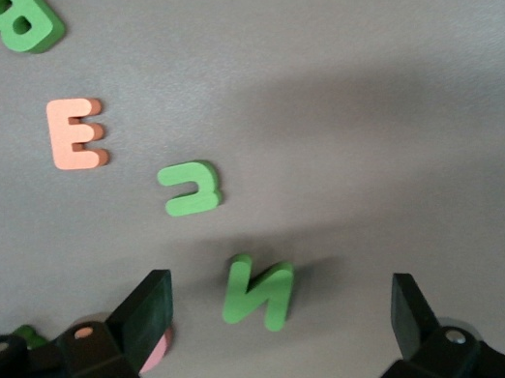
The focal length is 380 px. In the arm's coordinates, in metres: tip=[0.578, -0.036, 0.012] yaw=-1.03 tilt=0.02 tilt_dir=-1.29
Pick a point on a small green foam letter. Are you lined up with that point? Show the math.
Small green foam letter: at (271, 288)
Spot straight below the gripper: (283, 280)
Gap right in the picture ≈ -0.006 m
Gap up in the picture ≈ -0.004 m
Picture right, in the arm's axes = (cos(yaw), sin(yaw)) = (cos(-1.03), sin(-1.03)) = (0.515, -0.857)
Picture up, in the arm's axes = (-sin(yaw), cos(yaw)) = (0.857, 0.515)
Move = gap right · picture right + gap up · picture up = -0.006 · (0.515, -0.857) + (-0.004) · (0.857, 0.515) = (-0.007, 0.003) m
Goal = tip + move = (0.578, -0.036) + (-0.007, 0.003) = (0.571, -0.033) m
Length of the move = √((-0.007)² + 0.003²) = 0.008 m
Lined up (within 0.02 m)? 0.008 < 0.02, so yes
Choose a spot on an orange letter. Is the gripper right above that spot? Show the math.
Orange letter: at (67, 131)
Spot straight below the gripper: (283, 280)
Gap right in the picture ≈ -0.094 m
Gap up in the picture ≈ 0.071 m
Picture right, in the arm's axes = (cos(yaw), sin(yaw)) = (cos(-1.03), sin(-1.03)) = (0.515, -0.857)
Picture up, in the arm's axes = (-sin(yaw), cos(yaw)) = (0.857, 0.515)
Move = gap right · picture right + gap up · picture up = -0.094 · (0.515, -0.857) + 0.071 · (0.857, 0.515) = (0.012, 0.117) m
Goal = tip + move = (0.578, -0.036) + (0.012, 0.117) = (0.590, 0.081) m
Length of the move = √(0.012² + 0.117²) = 0.118 m
Lined up (within 0.02 m)? 0.118 ≥ 0.02, so no
